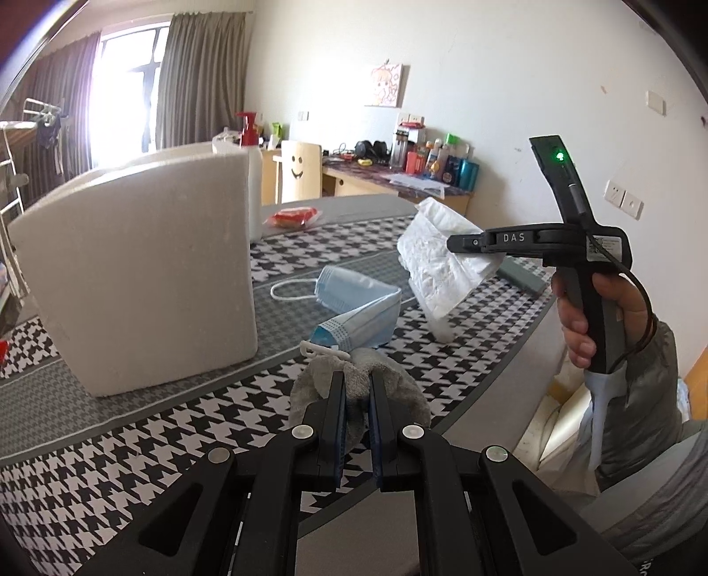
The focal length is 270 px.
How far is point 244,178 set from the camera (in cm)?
13.1

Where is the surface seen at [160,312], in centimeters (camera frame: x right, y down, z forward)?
(-12.7, 0.2, 14.4)

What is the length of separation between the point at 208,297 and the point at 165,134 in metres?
3.70

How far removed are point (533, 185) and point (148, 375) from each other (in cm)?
134.8

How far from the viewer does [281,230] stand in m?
0.43

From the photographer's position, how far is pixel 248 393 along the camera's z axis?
18.9cm

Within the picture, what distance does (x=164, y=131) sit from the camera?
2.18 metres

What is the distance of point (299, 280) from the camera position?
1.038 ft

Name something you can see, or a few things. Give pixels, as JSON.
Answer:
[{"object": "grey sock", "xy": [390, 390]}]

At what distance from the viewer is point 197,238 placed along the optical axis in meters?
0.13

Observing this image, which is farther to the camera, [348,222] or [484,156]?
[484,156]

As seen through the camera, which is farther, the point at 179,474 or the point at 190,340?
the point at 190,340

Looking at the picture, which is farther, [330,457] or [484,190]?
[484,190]

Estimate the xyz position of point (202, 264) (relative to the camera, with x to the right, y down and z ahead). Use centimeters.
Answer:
(-9.3, -2.7, 14.5)

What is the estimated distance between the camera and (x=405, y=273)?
0.37 meters

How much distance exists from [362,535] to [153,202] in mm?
218

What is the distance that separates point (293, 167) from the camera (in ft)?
3.89

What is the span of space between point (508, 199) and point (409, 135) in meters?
0.60
